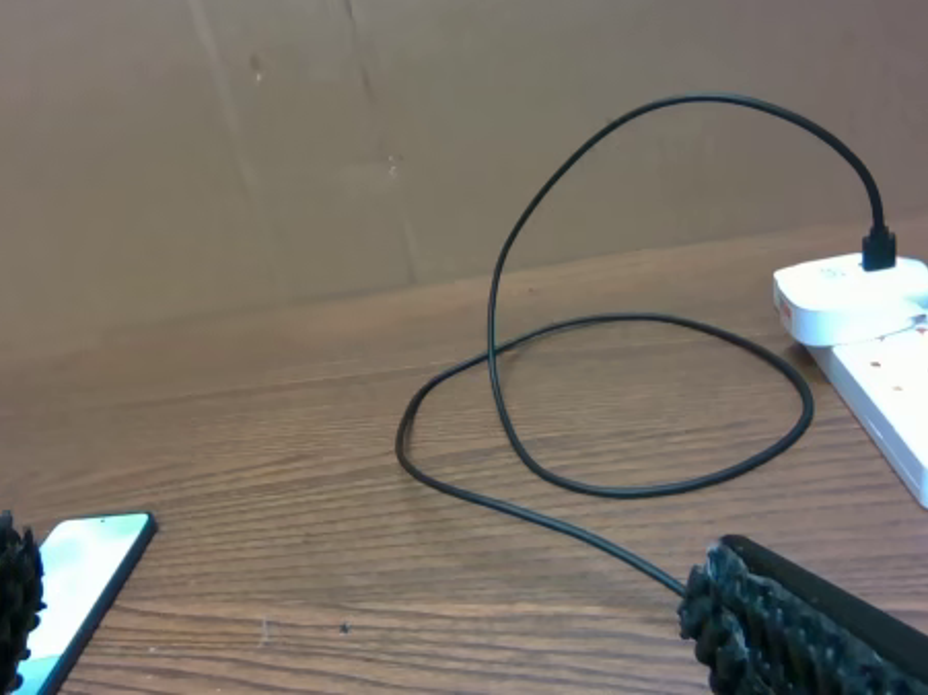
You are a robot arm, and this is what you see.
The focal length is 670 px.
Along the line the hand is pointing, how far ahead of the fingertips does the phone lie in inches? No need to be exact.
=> In the pointing direction, the distance still to close between the jaws and the phone is 9 inches.
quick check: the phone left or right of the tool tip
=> Relative to my fingers, the phone is on my left.
